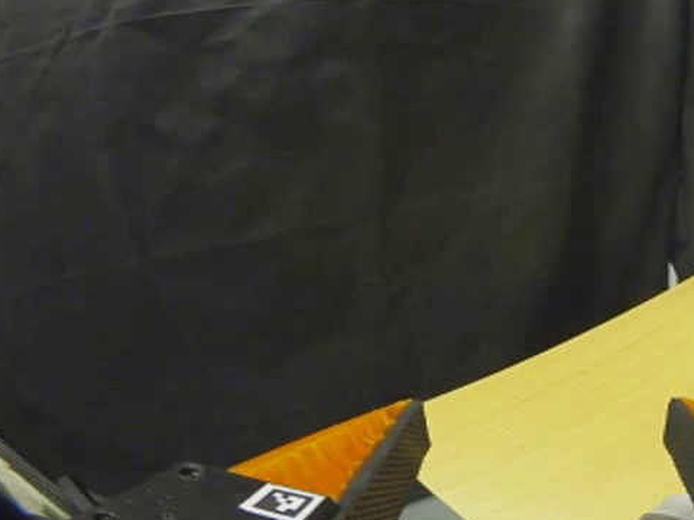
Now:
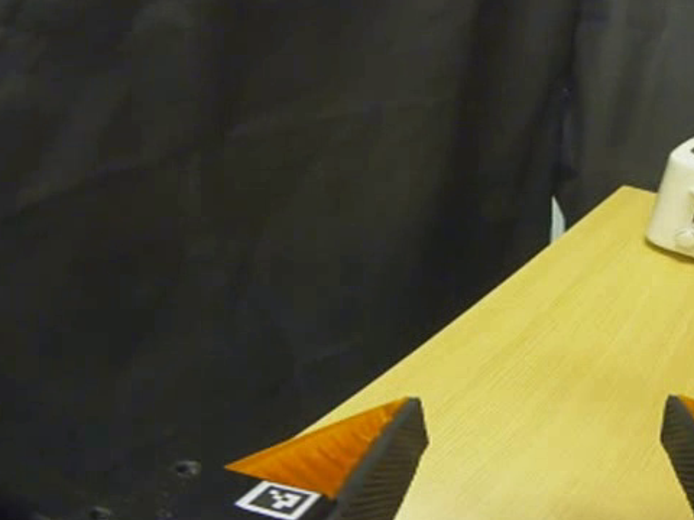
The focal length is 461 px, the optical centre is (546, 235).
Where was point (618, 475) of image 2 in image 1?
[610, 473]
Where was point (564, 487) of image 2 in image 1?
[567, 472]
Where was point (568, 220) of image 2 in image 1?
[683, 286]
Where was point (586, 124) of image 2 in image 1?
out of view
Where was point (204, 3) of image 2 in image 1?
[367, 113]
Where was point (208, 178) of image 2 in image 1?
[376, 237]
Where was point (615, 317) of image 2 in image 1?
[667, 364]
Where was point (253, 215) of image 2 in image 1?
[409, 267]
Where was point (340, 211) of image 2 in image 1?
[477, 269]
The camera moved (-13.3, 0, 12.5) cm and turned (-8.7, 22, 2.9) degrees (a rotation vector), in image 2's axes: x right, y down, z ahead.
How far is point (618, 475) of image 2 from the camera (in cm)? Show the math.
Match in image 1: (610, 473)
Lens distortion: too large to triangulate
Estimated depth ≈ 28.4 cm
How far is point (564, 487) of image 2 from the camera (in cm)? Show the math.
Match in image 1: (567, 472)
Lens distortion: too large to triangulate
Estimated depth ≈ 27.2 cm
